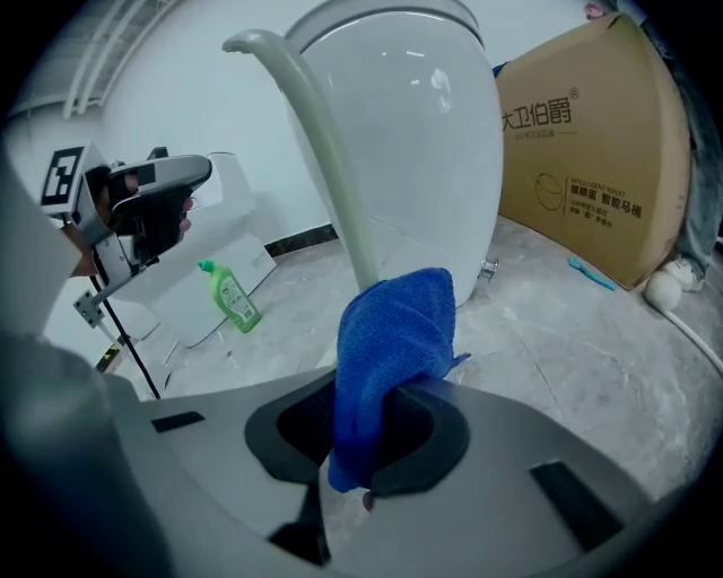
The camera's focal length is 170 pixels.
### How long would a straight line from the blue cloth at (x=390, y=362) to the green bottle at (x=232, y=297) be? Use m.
0.51 m

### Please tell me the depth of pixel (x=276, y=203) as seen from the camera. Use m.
Depth: 0.83 m.

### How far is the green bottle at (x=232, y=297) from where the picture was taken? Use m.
Roughly 0.41 m.

